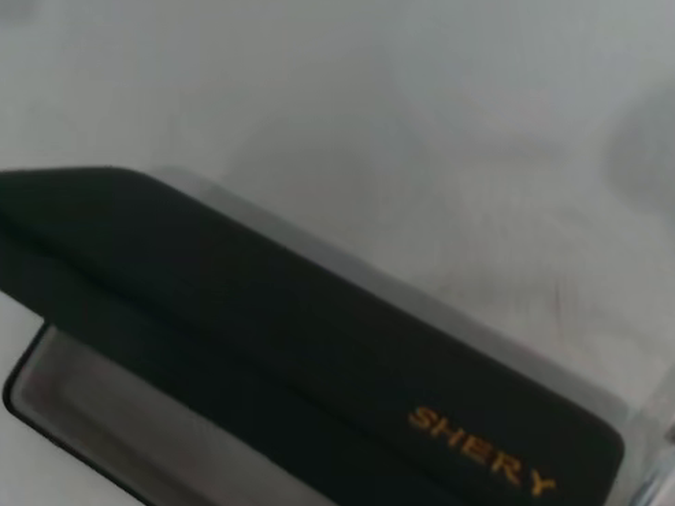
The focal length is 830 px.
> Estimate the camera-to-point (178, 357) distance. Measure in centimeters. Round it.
Point (178, 357) sits about 18cm away.
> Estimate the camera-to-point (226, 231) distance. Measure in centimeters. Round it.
Point (226, 231) sits about 24cm away.
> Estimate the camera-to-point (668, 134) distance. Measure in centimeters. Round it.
Point (668, 134) sits about 24cm away.
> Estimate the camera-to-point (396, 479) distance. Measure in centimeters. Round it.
Point (396, 479) sits about 16cm away.
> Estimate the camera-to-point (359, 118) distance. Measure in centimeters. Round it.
Point (359, 118) sits about 26cm away.
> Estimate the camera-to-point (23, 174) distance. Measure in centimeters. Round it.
Point (23, 174) sits about 23cm away.
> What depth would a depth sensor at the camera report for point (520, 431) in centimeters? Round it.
Roughly 18cm.
